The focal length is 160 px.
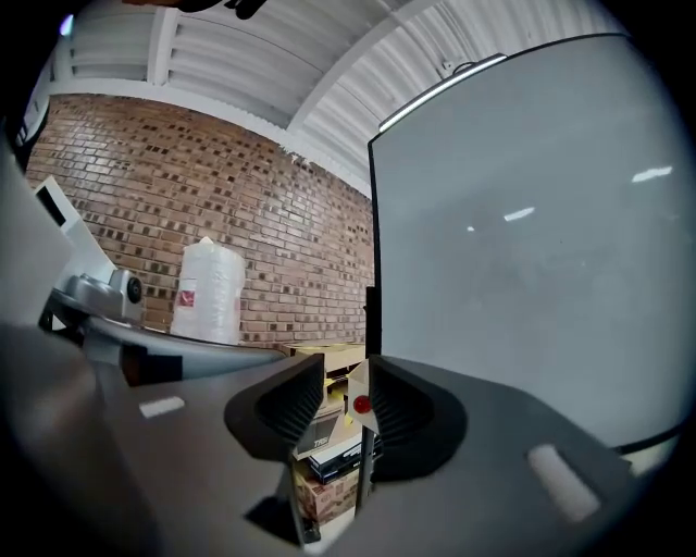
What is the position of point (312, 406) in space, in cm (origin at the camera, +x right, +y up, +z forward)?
(-2.2, -8.3, 8.7)

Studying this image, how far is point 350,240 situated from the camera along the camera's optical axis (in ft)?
4.904

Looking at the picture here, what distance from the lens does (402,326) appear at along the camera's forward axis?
0.334 meters

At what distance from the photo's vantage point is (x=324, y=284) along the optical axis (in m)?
1.223

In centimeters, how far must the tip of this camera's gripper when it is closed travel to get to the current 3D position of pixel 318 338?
109.3

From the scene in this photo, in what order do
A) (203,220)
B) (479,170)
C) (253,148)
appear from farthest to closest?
(253,148) > (203,220) > (479,170)

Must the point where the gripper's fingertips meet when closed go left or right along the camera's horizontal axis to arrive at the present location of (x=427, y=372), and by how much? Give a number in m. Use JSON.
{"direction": "right", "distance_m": 0.048}

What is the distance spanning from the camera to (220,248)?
1.808ft

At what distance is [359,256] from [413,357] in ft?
4.211

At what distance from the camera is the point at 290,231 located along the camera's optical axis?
110.4 cm

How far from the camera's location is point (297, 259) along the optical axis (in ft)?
3.637

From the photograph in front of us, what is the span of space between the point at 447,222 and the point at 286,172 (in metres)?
1.304

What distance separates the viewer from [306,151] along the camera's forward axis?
1.310 meters

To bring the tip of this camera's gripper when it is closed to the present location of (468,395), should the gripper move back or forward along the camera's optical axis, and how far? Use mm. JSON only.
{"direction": "back", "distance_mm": 59}

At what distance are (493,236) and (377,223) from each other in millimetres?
286

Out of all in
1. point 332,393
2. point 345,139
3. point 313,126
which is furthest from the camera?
point 345,139

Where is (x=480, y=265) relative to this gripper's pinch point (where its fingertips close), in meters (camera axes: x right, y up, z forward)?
(0.234, 0.070, 0.129)

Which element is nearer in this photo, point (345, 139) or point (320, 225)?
point (320, 225)

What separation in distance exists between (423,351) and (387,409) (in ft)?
0.841

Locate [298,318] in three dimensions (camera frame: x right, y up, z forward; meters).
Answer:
(-0.319, -0.281, 1.040)

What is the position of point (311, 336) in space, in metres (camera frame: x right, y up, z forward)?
(-0.243, -0.420, 1.077)

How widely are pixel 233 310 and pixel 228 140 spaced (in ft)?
4.001

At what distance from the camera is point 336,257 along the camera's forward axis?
1345 millimetres

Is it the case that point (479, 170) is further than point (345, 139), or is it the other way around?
point (345, 139)

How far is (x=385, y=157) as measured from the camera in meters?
0.458

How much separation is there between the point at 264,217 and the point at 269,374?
3.728ft

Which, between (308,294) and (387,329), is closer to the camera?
(387,329)
